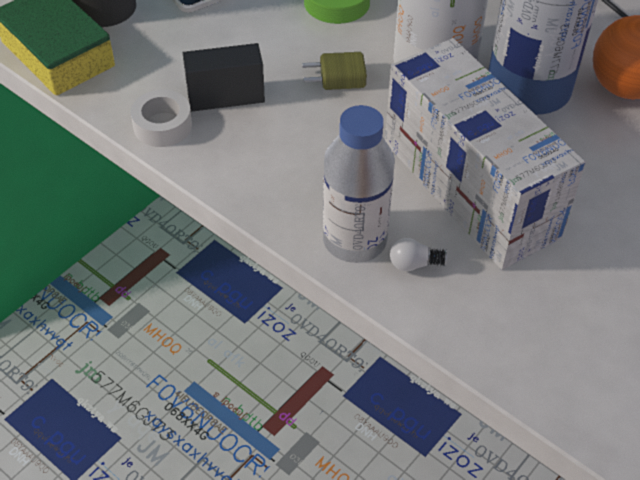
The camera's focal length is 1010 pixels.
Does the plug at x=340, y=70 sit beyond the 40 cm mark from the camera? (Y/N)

Y

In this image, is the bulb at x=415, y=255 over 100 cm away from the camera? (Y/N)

N

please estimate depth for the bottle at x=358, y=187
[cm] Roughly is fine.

about 70 cm

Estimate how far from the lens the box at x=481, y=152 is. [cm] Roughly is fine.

about 72 cm

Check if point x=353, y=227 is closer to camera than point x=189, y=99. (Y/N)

Y

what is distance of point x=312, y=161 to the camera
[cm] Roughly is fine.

about 84 cm

